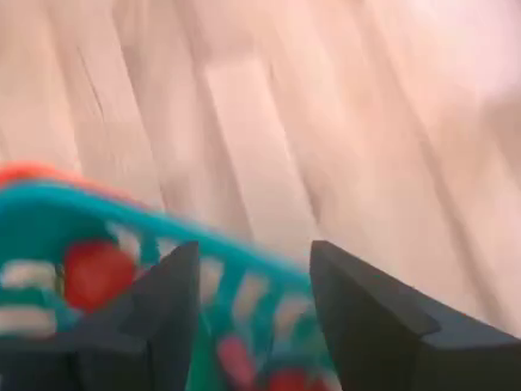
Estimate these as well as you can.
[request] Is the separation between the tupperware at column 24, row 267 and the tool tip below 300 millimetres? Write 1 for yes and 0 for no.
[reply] 1
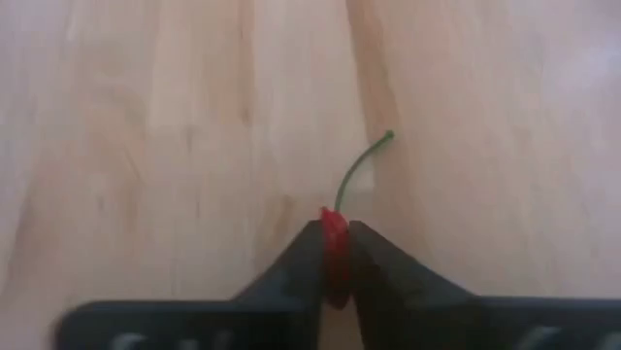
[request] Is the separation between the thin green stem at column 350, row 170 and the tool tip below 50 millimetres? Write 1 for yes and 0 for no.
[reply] 1
